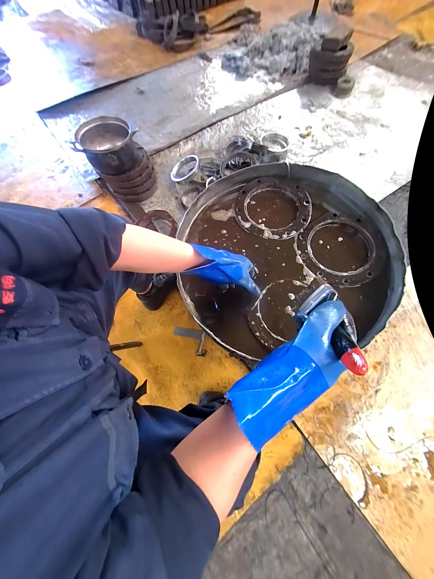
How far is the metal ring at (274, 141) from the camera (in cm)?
112.3
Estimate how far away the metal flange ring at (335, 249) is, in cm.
52.6
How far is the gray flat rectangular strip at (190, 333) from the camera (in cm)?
83.0
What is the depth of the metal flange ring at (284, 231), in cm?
58.4
